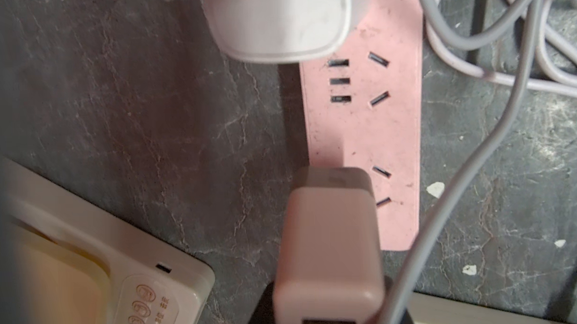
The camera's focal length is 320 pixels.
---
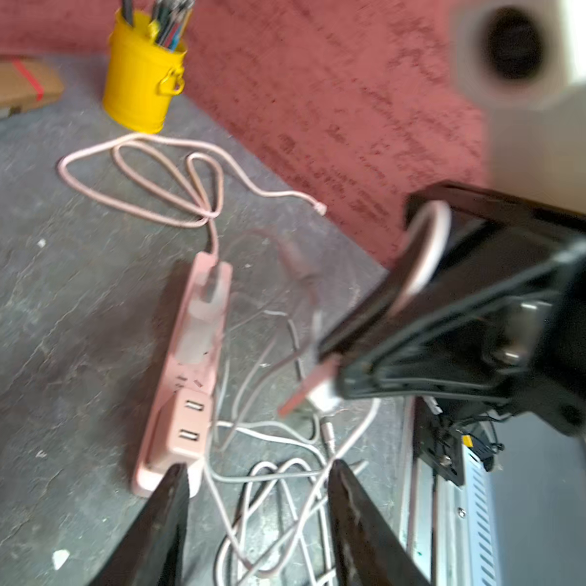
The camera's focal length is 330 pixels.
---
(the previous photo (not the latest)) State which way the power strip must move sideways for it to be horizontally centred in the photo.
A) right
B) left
B
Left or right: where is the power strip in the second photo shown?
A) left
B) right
A
